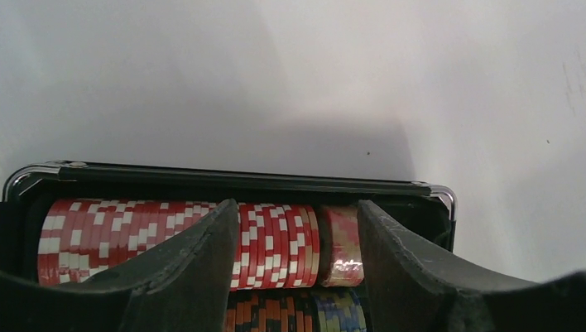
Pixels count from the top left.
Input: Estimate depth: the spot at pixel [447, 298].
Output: It's 5.7 cm away.
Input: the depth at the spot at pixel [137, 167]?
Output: The depth is 16.0 cm.
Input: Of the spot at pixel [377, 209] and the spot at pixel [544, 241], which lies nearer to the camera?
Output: The nearer one is the spot at pixel [377, 209].
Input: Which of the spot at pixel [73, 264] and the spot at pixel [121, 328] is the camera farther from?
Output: The spot at pixel [73, 264] is further away.
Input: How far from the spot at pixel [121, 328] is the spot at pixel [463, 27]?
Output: About 23.6 cm, straight-line.
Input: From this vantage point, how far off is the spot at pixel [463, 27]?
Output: I'd estimate 21.7 cm.
